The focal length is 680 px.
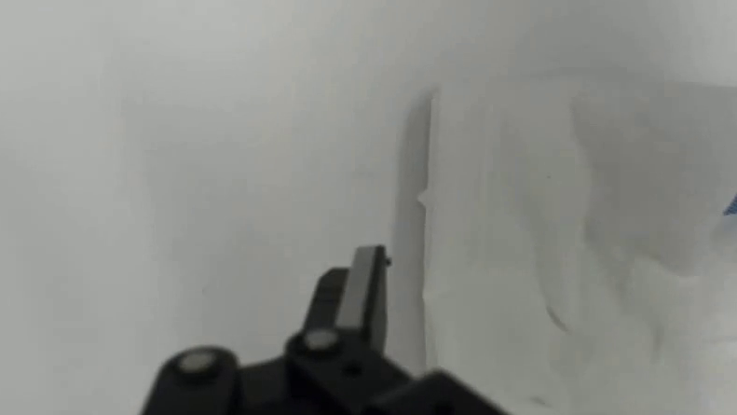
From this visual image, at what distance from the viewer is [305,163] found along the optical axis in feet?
1.14

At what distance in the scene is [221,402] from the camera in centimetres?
10.1

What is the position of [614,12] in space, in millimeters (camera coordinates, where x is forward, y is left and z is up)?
(315, -118, 93)

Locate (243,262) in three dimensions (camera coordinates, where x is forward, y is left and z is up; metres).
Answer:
(0.364, 0.064, -0.028)

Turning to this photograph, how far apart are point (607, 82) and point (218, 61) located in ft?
0.62

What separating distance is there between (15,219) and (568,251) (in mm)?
282

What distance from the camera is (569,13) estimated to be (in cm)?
31.7

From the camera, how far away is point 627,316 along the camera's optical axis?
1.159 ft

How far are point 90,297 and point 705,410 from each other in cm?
33.2

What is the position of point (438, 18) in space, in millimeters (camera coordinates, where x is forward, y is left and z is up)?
(325, -34, 91)

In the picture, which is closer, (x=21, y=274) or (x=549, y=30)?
(x=549, y=30)

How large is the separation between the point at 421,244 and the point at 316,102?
0.294 ft

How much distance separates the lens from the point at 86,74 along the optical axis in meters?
0.35

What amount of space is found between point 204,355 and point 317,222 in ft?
0.81

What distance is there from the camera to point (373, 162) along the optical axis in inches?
13.59

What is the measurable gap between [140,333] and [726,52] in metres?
0.33

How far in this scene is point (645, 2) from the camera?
0.31 metres

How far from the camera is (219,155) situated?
35.1 cm

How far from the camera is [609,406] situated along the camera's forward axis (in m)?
0.36
